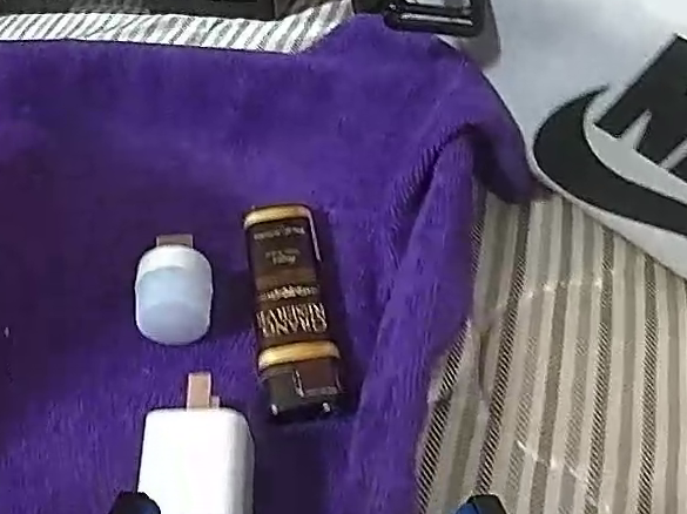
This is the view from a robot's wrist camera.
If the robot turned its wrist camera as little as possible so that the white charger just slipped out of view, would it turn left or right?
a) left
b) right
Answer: b
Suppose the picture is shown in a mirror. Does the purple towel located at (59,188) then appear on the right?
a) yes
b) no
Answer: a
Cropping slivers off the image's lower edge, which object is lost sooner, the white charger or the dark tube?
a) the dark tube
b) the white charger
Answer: b
